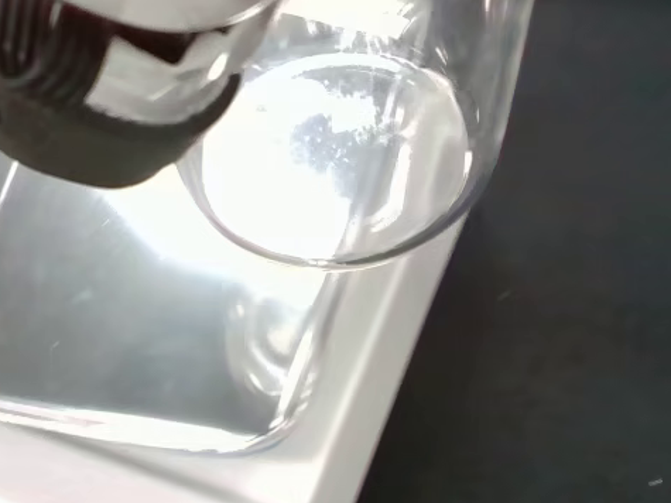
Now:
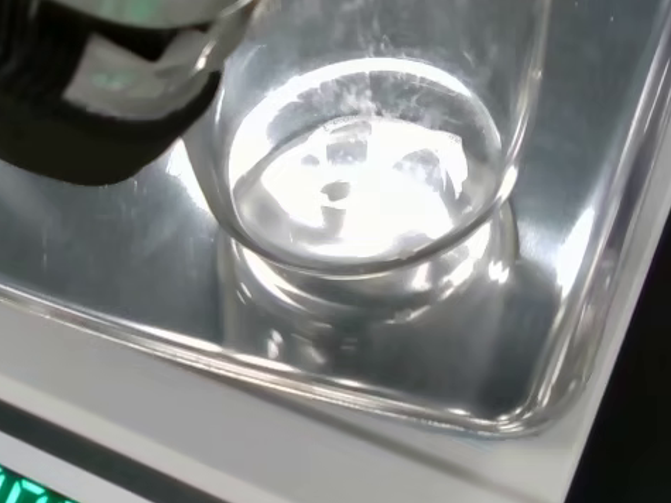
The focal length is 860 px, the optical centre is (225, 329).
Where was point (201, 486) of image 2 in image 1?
out of view
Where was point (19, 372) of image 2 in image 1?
out of view
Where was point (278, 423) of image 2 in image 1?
[75, 461]
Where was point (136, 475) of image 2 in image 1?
out of view
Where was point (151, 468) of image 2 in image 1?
out of view
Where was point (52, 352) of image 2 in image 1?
out of view
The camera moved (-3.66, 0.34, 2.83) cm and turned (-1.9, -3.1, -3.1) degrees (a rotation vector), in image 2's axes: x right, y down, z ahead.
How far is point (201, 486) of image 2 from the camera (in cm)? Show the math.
In image 1: out of view, so can't triangulate
Estimated depth ≈ 17.3 cm
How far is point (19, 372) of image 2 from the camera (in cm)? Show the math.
In image 1: out of view, so can't triangulate
Estimated depth ≈ 19.4 cm
